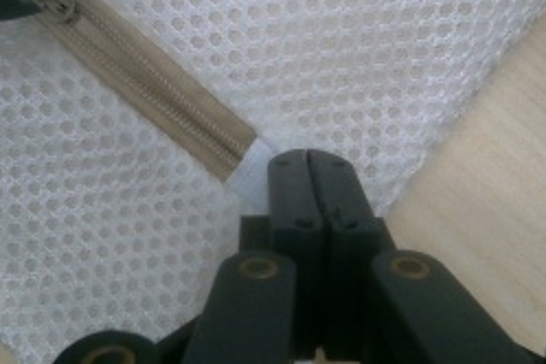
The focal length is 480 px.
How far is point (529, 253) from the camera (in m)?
0.110
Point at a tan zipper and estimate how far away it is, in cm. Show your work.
Location: (104, 40)
Opposite edges: (113, 87), (151, 42)
Apparent size = sqrt((151 - 113)^2 + (87 - 42)^2) = 59 px
Actual size: about 1.4 cm
Distance = focal length * actual size / apparent size = 480 * 1.4 / 59 = 11.4 cm
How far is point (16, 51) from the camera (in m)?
0.108
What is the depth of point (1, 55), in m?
0.108
